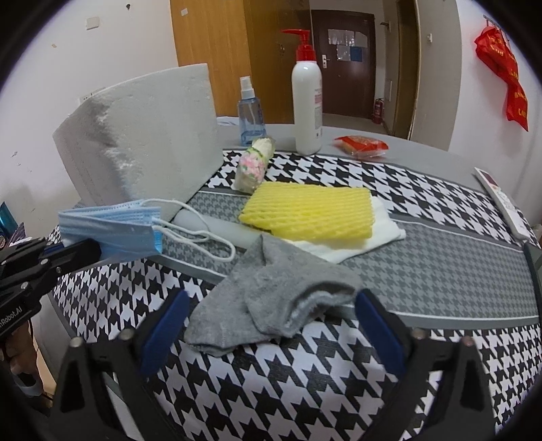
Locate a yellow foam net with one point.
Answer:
(305,214)

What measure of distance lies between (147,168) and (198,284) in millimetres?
119

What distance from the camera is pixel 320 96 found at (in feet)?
0.814

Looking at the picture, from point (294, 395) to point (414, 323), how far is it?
97mm

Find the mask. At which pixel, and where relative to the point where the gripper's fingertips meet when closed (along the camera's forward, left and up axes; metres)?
(108, 227), offset (-0.023, 0.108, 0.038)

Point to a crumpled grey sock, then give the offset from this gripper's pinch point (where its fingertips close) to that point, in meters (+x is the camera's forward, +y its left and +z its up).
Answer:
(271, 299), offset (-0.008, 0.001, -0.005)

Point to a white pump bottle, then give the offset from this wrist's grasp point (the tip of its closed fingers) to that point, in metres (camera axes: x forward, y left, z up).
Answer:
(307, 102), offset (0.111, -0.048, 0.211)

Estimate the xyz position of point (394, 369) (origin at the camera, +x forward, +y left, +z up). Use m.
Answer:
(0.057, -0.049, -0.055)

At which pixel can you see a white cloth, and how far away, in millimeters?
[376,235], 166 millimeters

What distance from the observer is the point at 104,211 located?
107mm

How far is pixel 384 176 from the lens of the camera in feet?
0.809

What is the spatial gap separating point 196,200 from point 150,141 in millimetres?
97

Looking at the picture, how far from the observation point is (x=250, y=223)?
17.8 centimetres

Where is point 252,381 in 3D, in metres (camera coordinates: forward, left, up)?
(0.103, 0.012, -0.092)

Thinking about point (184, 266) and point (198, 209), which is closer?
point (184, 266)

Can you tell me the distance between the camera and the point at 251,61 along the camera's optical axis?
990 mm

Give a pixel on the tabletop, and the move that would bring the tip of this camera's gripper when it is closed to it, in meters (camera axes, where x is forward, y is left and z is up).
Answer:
(440, 271), offset (0.007, -0.151, 0.000)

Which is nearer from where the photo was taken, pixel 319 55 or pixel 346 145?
pixel 346 145

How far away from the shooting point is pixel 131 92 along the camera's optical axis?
119 millimetres

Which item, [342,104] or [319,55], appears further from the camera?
[342,104]

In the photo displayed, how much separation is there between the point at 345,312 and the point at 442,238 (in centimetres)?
14.0

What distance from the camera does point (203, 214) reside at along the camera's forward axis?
22.1 cm

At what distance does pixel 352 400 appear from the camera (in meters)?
0.086
